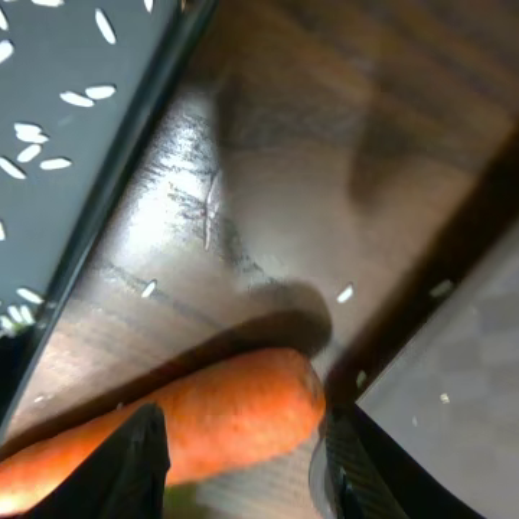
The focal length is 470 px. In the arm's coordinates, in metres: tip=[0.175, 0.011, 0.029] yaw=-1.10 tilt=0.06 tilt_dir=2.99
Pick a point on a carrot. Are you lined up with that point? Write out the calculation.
Carrot: pixel (244, 410)
Where the gripper would land: (248, 307)
Offset right in the image: about 0.000 m
Offset up in the image: about -0.016 m
Image right, in the arm's axes = (cos(yaw), sin(yaw)) = (cos(-1.10), sin(-1.10)) = (0.454, -0.891)
Image up, in the arm's axes = (-sin(yaw), cos(yaw)) = (0.891, 0.454)
Move = offset right * image right + offset up * image up = 0.000 * (0.454, -0.891) + (-0.016) * (0.891, 0.454) = (-0.014, -0.007) m
Target = tip + move = (0.175, 0.011) + (-0.014, -0.007) = (0.161, 0.004) m
Length of the move = sqrt((-0.014)^2 + (-0.007)^2) = 0.016 m
Lined up (within 0.02 m)? 0.016 < 0.02, so yes
